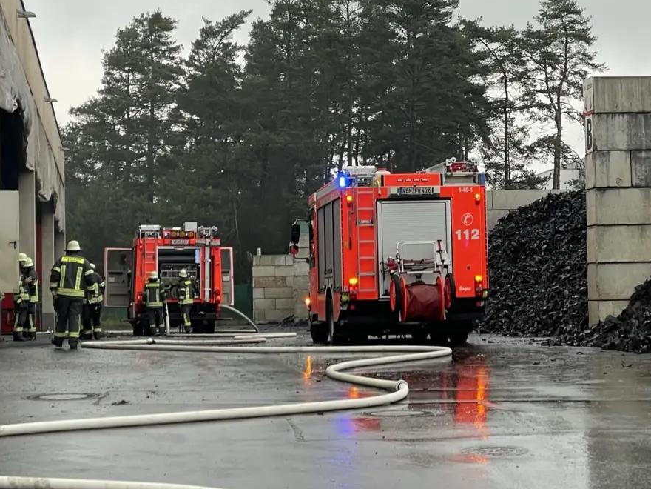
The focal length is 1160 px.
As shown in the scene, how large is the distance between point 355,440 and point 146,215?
60818mm

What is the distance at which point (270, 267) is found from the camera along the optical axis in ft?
136

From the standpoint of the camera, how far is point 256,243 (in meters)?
62.8

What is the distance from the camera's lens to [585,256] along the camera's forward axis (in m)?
23.9

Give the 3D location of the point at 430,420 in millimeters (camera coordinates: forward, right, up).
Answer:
(8844, 805, -1344)

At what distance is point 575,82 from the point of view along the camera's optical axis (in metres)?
61.9

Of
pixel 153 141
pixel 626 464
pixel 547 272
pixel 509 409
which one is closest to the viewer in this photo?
pixel 626 464

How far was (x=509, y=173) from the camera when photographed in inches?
2447

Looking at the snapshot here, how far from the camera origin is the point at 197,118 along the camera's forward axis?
67276 mm

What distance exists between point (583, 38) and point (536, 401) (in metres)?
54.8

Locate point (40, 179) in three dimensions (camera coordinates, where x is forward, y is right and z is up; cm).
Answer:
(3335, -796, 180)

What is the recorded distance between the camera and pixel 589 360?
14.9 m

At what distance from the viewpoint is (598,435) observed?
781 cm

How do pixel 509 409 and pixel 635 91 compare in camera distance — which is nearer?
pixel 509 409

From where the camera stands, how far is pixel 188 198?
6149cm

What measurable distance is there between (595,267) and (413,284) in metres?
3.02

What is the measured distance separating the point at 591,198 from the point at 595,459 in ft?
41.4

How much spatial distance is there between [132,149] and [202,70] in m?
10.5

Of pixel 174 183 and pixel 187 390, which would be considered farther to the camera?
pixel 174 183

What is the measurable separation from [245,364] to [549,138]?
1921 inches

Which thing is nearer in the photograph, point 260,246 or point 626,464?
point 626,464

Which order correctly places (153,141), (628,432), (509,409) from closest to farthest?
(628,432), (509,409), (153,141)

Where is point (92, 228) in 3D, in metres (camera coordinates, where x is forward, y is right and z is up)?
(74.62, -14.63, 0.98)
